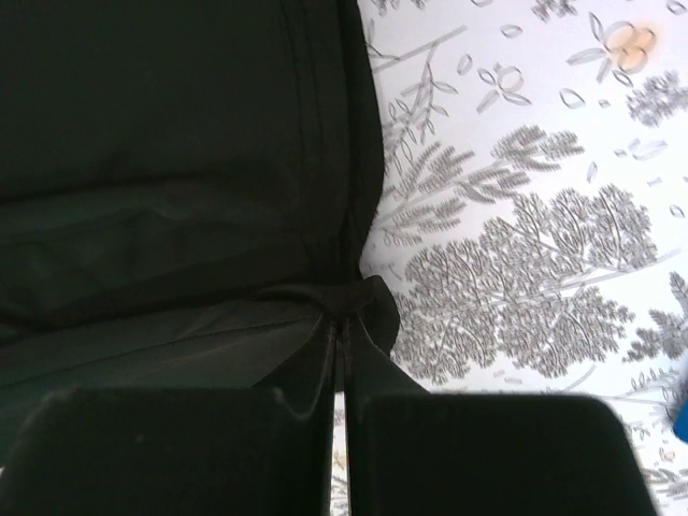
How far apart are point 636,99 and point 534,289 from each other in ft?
0.285

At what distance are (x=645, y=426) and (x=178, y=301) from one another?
267mm

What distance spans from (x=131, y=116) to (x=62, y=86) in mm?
27

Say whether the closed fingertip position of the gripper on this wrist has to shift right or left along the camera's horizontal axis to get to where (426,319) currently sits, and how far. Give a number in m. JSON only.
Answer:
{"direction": "right", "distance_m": 0.042}

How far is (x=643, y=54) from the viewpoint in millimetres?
146

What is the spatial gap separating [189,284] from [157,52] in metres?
0.101

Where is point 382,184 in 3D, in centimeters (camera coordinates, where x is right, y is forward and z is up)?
(1.5, 17.3, 3.2)

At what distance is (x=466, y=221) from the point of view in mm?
183

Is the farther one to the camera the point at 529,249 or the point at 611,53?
the point at 529,249

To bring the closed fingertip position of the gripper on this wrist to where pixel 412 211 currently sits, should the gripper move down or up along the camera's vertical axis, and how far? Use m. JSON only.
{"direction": "up", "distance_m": 0.041}

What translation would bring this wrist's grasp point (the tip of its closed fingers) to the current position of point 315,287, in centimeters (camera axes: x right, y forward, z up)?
(-1.2, 4.6, 0.8)

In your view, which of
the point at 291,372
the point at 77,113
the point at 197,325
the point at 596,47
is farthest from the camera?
the point at 197,325

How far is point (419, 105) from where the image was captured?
160 mm

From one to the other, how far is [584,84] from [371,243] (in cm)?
10.1

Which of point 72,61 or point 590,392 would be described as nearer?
point 72,61

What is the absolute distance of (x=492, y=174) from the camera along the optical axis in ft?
0.561

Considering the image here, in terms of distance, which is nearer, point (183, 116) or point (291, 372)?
point (291, 372)

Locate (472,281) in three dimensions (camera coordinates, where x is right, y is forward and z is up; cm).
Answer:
(6.0, 19.7, -0.9)

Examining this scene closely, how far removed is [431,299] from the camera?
0.204 metres

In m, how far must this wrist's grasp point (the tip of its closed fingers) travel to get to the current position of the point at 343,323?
0.021

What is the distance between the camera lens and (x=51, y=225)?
0.187 metres

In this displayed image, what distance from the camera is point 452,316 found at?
0.209 metres

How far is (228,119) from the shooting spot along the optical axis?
16.4 centimetres

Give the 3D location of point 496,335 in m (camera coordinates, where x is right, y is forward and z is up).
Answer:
(0.077, 0.213, -0.037)

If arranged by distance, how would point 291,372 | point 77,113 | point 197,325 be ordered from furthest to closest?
point 197,325
point 77,113
point 291,372

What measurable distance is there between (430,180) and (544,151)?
4.5 cm

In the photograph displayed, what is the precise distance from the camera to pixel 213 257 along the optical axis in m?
0.196
